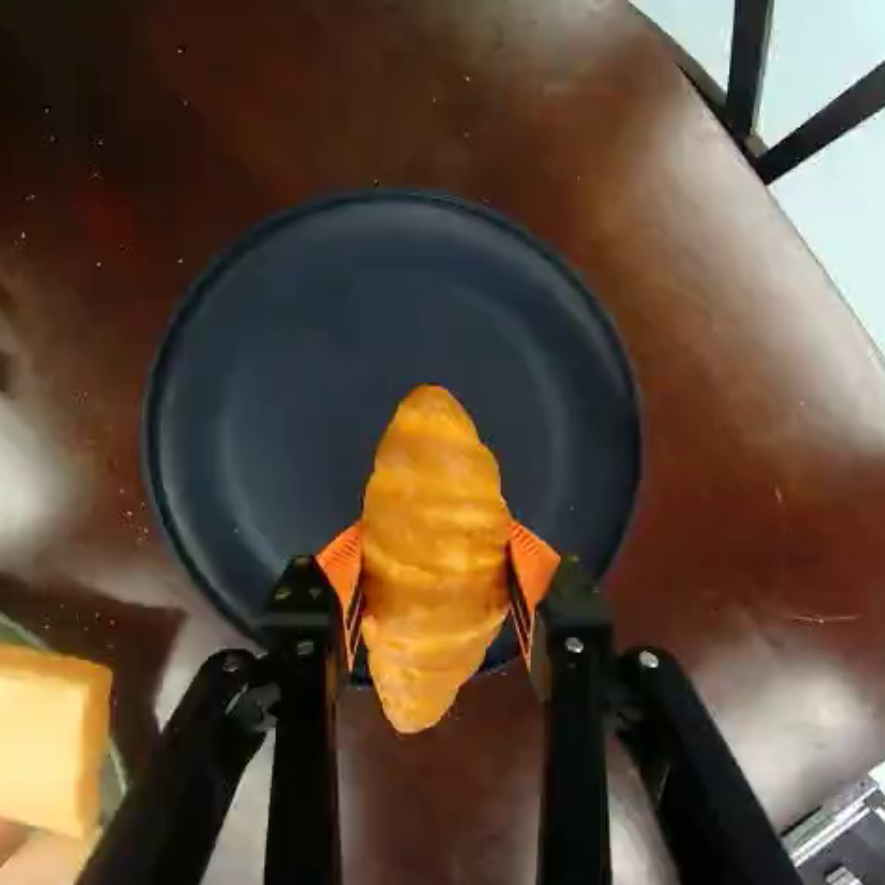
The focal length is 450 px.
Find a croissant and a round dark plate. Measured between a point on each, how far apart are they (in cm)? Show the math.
Croissant: pixel (437, 516), depth ≈ 15.3 cm
Round dark plate: pixel (362, 299), depth ≈ 23.2 cm
Offset in the image plane ≈ 11.1 cm
Depth offset = 23.2 − 15.3 = 7.9 cm
Total distance = √(offset in the image plane² + depth offset²) = √(11.1² + 7.9²) = 13.6 cm
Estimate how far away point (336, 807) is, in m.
0.091
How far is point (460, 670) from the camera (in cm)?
16.6
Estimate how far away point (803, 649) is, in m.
0.253
